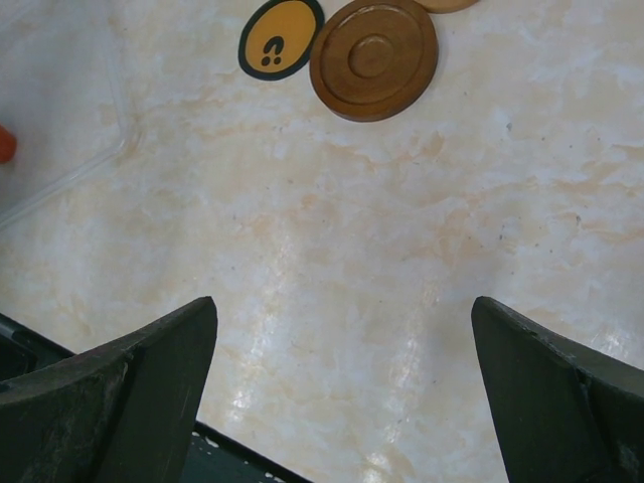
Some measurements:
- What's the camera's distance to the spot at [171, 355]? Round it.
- Somewhere near 4 inches.
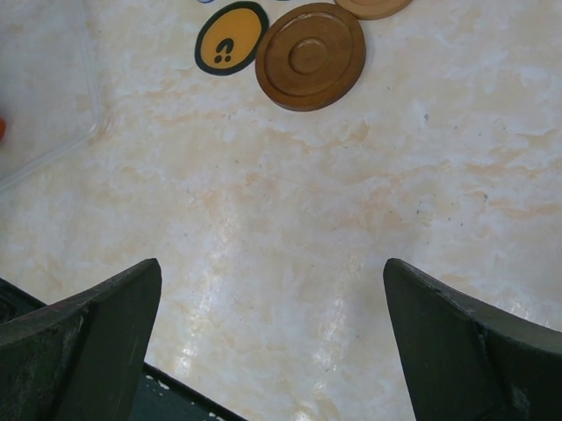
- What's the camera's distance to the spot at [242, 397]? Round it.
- Somewhere near 13 inches.
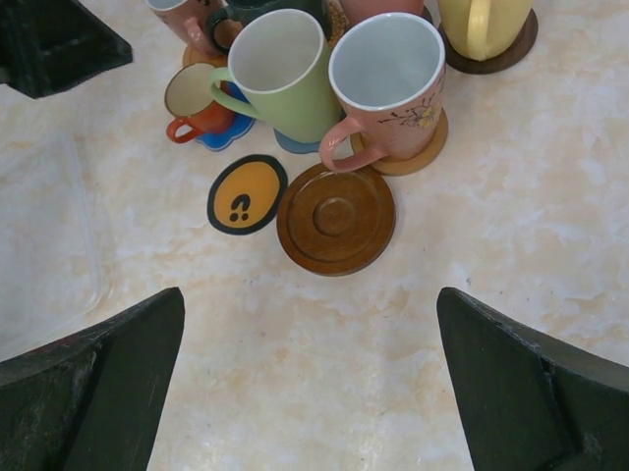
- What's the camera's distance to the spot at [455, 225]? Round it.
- Somewhere near 14 inches.
